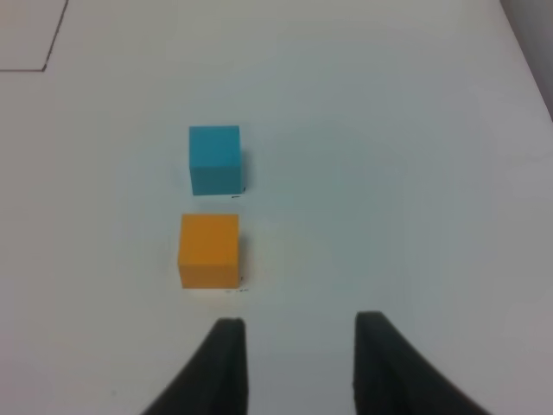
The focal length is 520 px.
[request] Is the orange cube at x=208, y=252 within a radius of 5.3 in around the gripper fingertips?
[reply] No
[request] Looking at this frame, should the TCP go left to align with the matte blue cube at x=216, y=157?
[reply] Yes
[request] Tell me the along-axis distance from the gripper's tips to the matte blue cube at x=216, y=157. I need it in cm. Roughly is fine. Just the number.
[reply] 29
